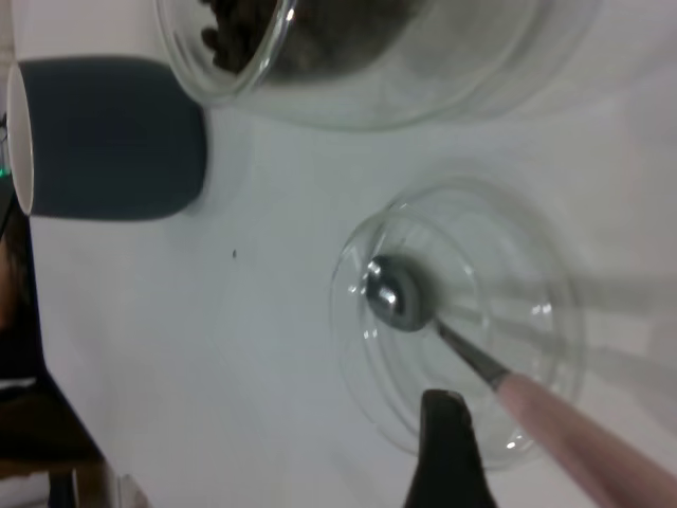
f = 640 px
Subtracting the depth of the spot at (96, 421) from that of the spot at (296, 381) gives -0.387 m.
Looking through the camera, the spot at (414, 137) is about 0.212 m away.
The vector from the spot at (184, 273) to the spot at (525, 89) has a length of 0.283 m.
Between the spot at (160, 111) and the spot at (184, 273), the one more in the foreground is the spot at (160, 111).
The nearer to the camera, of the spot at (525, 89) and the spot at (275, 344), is the spot at (525, 89).
